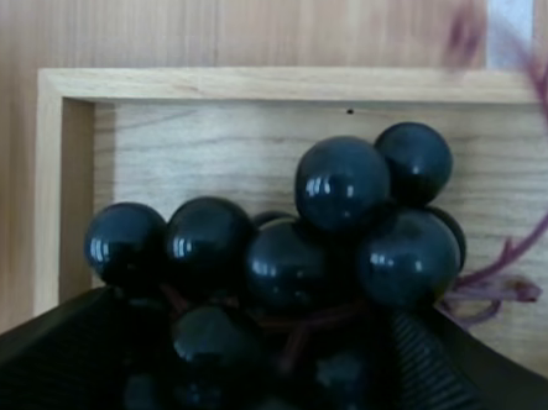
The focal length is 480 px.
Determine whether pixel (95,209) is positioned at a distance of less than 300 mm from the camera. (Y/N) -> Y
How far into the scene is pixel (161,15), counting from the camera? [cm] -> 15.2 cm
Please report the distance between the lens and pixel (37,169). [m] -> 0.141 m
